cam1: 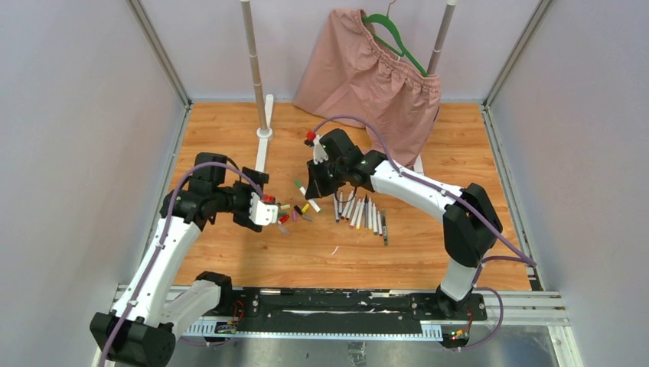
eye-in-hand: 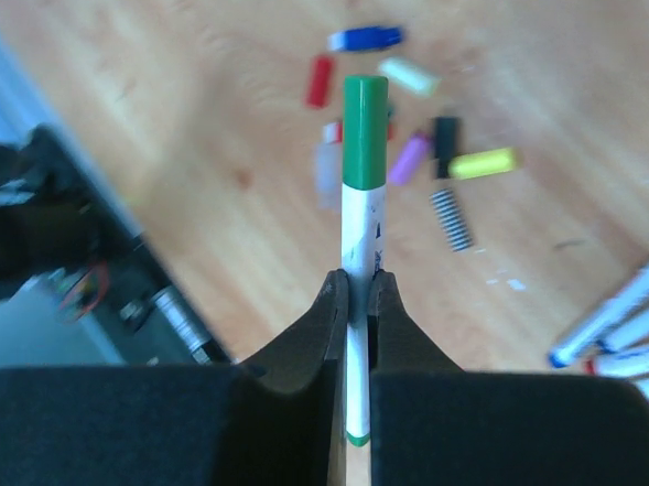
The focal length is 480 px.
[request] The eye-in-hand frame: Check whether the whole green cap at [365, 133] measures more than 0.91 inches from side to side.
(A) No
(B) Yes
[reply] (A)
